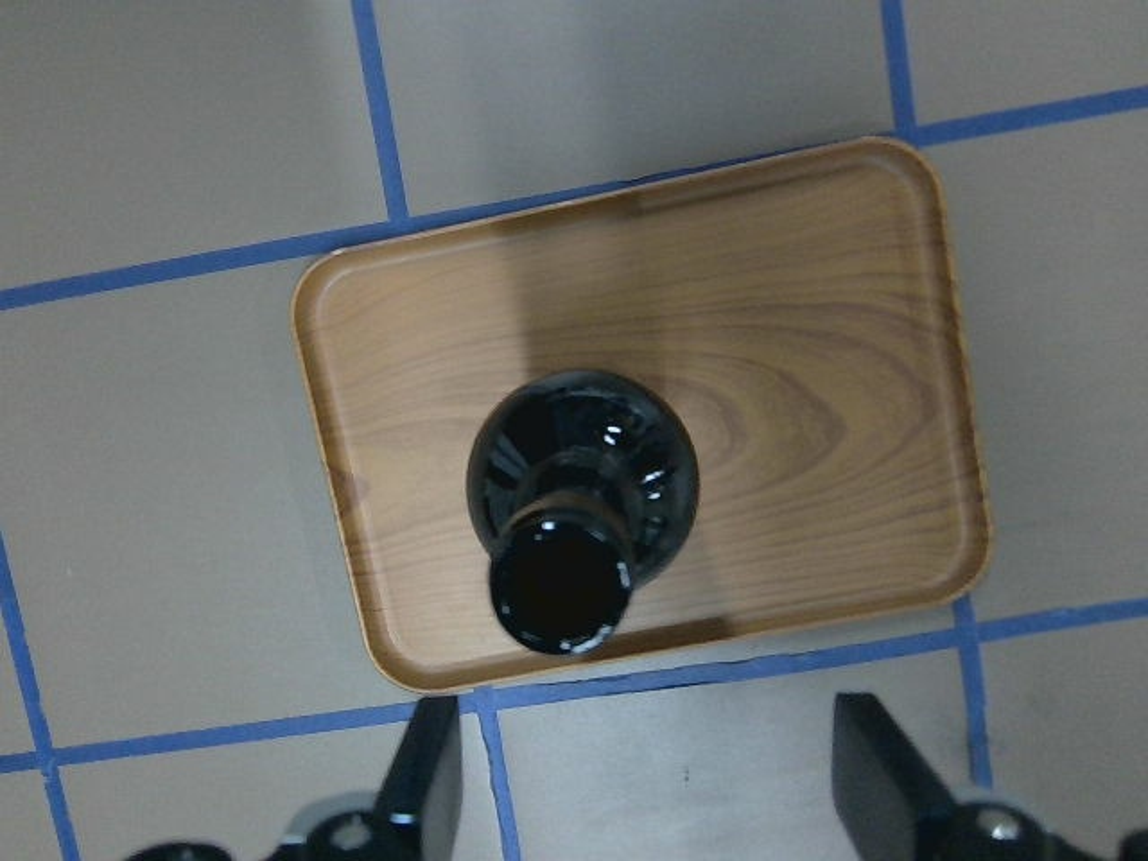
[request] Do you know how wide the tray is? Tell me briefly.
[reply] About 313mm across.
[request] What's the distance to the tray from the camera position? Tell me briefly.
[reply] Somewhere near 395mm.
